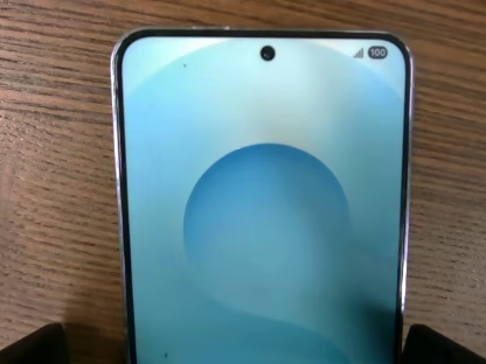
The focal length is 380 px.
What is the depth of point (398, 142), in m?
0.09
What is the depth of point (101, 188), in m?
0.10
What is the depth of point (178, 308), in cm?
9.2
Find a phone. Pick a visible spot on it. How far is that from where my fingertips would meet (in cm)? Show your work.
Where the fingertips would meet: pixel (236, 345), depth ~ 9.5 cm
Phone: pixel (261, 118), depth ~ 8.8 cm
Ahead = object depth - fingertip depth = 8.8 - 9.5 = -0.7 cm
Right of the fingertips ~ 0.6 cm
Down from the fingertips ~ -5.5 cm
Total distance = sqrt(ahead**2 + right**2 + down**2) = sqrt((-0.7)**2 + 0.6**2 + (-5.5)**2) = 5.6 cm
